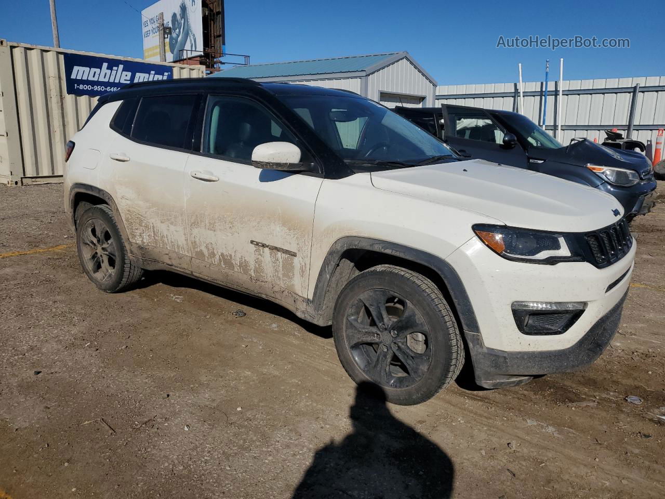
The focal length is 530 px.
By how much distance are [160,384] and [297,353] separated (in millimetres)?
939

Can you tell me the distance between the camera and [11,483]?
238cm

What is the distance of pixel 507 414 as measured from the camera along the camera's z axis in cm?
300

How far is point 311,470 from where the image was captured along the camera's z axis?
2.51 meters

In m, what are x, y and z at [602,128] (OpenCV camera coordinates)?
(8.59, -3.86, 16.75)

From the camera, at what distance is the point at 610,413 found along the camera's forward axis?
3.01 m

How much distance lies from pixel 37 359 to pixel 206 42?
109 feet

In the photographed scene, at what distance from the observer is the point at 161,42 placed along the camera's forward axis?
118 ft

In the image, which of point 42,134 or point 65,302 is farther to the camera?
point 42,134

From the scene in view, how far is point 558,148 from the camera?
7699 mm

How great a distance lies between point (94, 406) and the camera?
3.00 m

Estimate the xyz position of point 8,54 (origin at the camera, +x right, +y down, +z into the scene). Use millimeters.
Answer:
(-6421, -3867, 10438)

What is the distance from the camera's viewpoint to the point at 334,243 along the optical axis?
306cm

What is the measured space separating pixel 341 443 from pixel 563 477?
42.2 inches

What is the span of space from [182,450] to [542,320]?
191 centimetres

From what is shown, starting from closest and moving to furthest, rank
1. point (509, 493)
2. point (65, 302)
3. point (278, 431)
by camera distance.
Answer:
point (509, 493) < point (278, 431) < point (65, 302)

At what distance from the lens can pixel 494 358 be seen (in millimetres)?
2656

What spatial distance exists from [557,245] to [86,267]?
4.12 metres

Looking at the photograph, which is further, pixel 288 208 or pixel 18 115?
pixel 18 115

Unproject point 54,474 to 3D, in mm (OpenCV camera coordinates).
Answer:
(-1291, 1047, 2447)

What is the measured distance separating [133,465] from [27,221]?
6618 millimetres

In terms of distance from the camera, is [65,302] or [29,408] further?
[65,302]

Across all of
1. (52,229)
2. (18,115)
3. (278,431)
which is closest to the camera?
(278,431)
